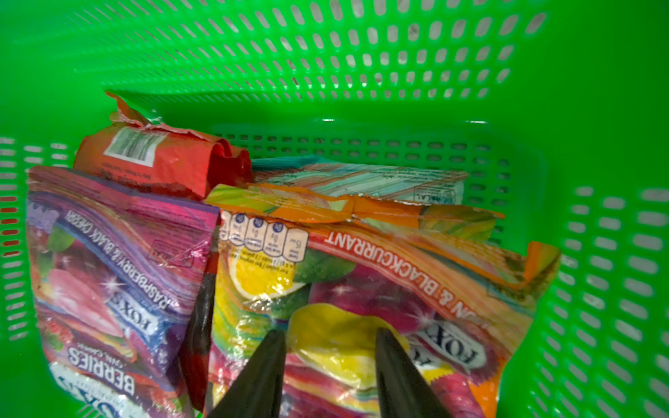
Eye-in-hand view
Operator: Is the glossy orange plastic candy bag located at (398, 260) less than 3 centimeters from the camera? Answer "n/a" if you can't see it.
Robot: No.
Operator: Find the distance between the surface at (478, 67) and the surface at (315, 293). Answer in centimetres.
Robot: Approximately 10.4 centimeters.
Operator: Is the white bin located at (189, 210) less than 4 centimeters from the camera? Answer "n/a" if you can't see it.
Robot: n/a
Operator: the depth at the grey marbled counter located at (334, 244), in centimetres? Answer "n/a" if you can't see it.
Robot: n/a
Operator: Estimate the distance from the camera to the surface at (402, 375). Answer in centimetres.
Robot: Approximately 6.8 centimeters.
